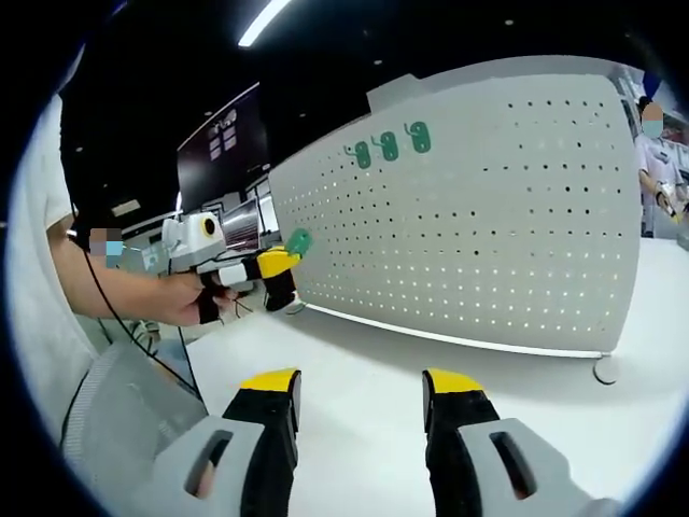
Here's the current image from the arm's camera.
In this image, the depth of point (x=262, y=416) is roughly 6.1 cm.
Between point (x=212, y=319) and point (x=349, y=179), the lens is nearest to point (x=212, y=319).
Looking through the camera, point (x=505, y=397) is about 19.8 cm away.
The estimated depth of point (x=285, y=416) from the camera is 6.3 cm.
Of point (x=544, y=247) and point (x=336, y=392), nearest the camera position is point (x=544, y=247).
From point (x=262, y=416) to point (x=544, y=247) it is 30.2 cm.
